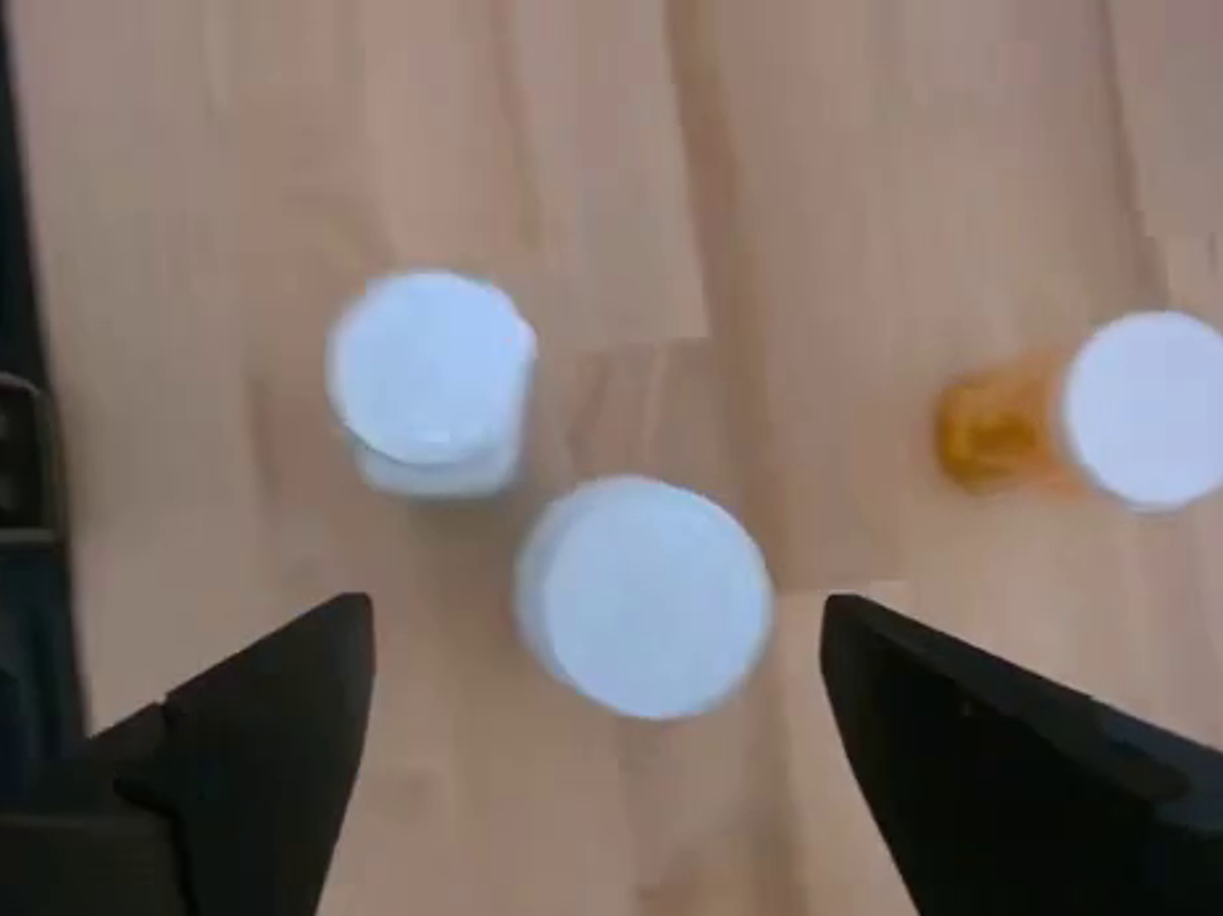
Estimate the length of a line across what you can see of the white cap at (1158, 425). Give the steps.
Real size ~ 4.5 cm
Endpoints: (1158, 311), (1158, 509)
Apparent size = 509 - 311 = 198 px
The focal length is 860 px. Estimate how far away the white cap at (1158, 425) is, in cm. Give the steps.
Depth = focal length * real size / apparent size = 860 * 4.5 / 198 = 19.5 cm
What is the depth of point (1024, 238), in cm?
25.9
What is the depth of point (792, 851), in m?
0.250
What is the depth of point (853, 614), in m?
0.099
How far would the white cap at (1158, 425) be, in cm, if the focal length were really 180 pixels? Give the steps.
Depth = focal length * real size / apparent size = 180 * 4.5 / 198 = 4.1 cm
